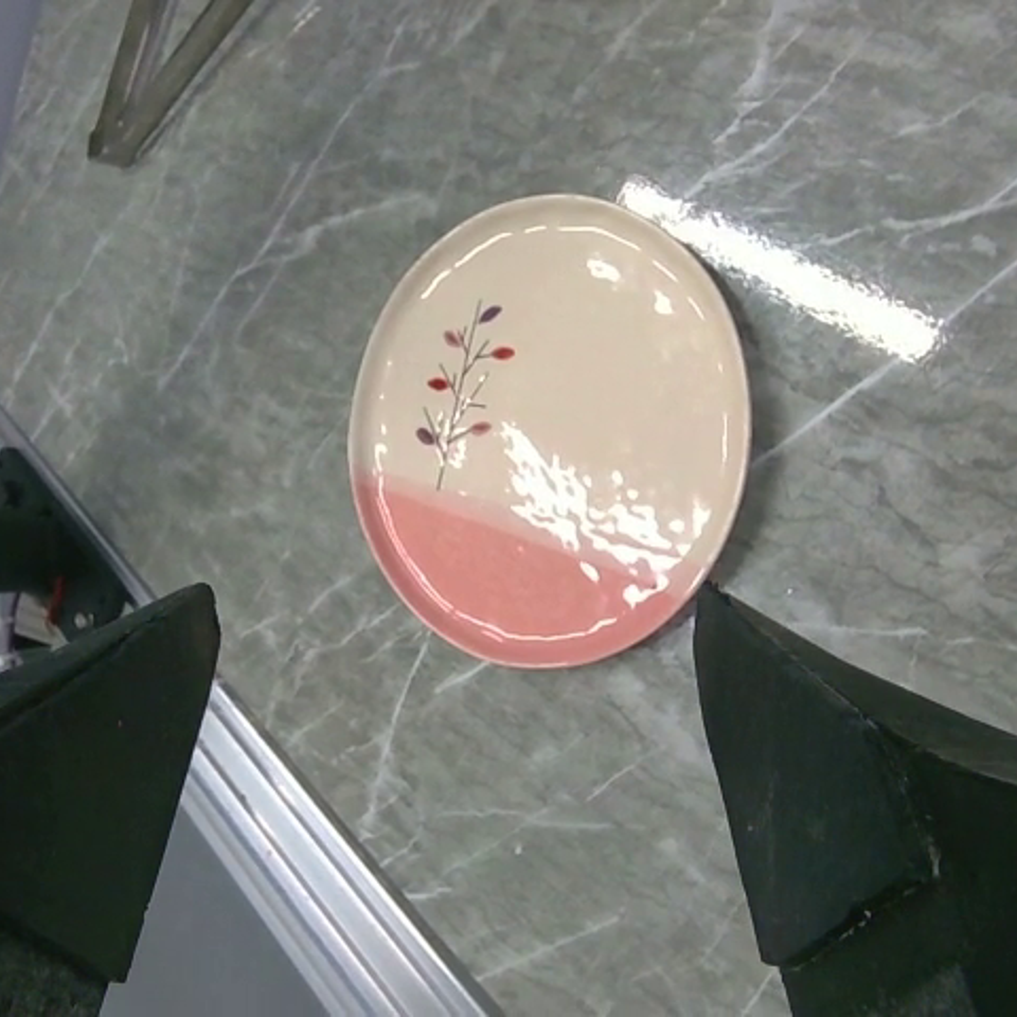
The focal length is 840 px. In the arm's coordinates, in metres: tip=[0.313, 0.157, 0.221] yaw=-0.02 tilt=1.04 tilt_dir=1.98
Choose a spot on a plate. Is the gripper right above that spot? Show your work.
Plate: pixel (545, 450)
Going straight down, the gripper lands at: (793, 563)
Gap right in the picture ≈ -0.105 m
Gap up in the picture ≈ 0.048 m
Picture right, in the arm's axes = (cos(yaw), sin(yaw)) = (cos(-0.02), sin(-0.02)) = (1.000, -0.020)
Picture up, in the arm's axes = (-sin(yaw), cos(yaw)) = (0.020, 1.000)
Move = gap right · picture right + gap up · picture up = -0.105 · (1.000, -0.020) + 0.048 · (0.020, 1.000) = (-0.104, 0.050) m
Goal = tip + move = (0.313, 0.157) + (-0.104, 0.050) = (0.209, 0.207) m
Length of the move = √((-0.104)² + 0.050²) = 0.115 m
Lined up (within 0.02 m)? 0.115 ≥ 0.02, so no
